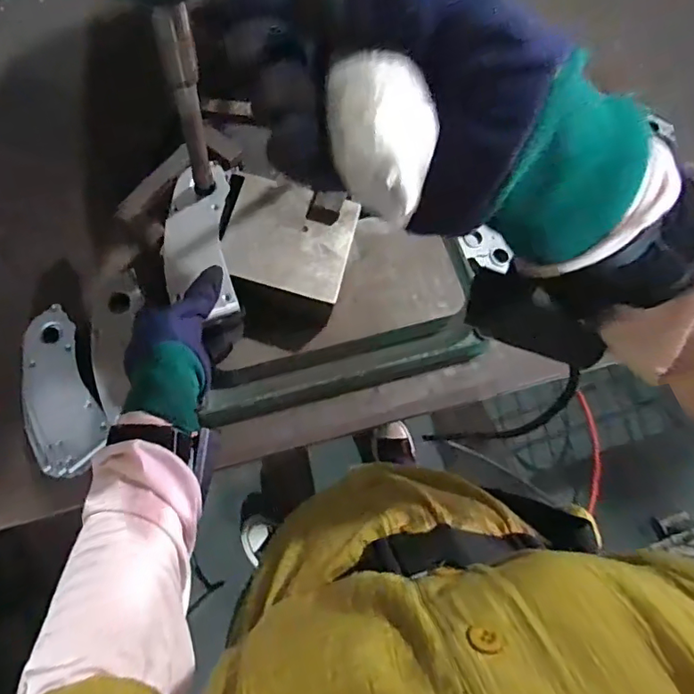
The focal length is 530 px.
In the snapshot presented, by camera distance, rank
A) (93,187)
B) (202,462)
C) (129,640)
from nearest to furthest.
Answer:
(129,640) → (202,462) → (93,187)

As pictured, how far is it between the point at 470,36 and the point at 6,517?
2.316ft

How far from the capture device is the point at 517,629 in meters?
0.243

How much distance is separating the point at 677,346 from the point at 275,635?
219mm

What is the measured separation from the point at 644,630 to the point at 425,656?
0.081 metres

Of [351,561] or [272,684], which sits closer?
[272,684]

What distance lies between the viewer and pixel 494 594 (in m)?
0.260

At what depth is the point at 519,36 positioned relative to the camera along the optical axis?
17.2cm

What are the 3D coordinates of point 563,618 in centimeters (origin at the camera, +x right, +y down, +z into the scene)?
(8.1, 10.2, 24.5)

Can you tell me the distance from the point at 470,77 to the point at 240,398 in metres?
0.464

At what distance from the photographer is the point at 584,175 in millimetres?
207

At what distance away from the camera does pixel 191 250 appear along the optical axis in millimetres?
501

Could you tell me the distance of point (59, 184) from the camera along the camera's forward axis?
2.203ft

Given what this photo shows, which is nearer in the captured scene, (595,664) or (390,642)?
(595,664)

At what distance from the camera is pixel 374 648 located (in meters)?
0.250

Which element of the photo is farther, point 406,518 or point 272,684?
point 406,518

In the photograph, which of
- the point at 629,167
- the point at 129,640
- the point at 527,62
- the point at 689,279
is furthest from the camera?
the point at 129,640

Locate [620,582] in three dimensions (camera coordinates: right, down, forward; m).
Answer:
(0.107, 0.090, 0.253)

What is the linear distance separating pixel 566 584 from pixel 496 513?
159mm

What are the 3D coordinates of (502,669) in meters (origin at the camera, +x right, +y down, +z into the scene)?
(0.054, 0.115, 0.229)

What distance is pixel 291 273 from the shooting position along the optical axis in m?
0.511

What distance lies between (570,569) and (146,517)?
0.863 feet

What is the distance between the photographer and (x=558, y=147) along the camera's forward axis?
19.8 centimetres
